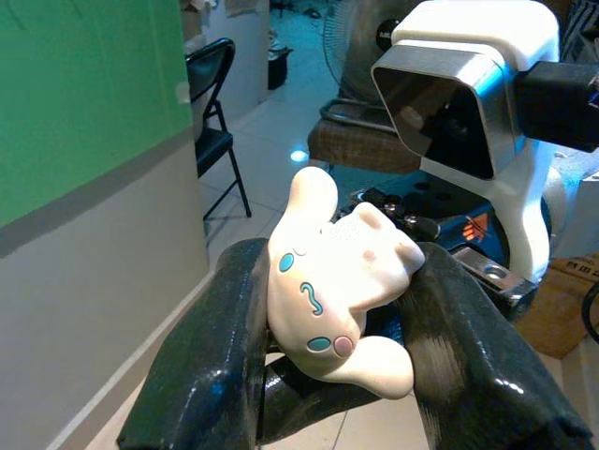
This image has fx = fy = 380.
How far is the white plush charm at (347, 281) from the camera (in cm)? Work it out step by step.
Real size ≈ 3.2 cm
Edges: (269, 275), (406, 287)
Apparent size = √((406 - 269)² + (287 - 275)²) = 138 px
Distance from the camera = focal length × real size / apparent size = 380 × 3.2 / 138 = 8.8 cm
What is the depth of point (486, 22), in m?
0.10
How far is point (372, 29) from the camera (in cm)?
107.0
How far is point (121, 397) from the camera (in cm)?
89.1
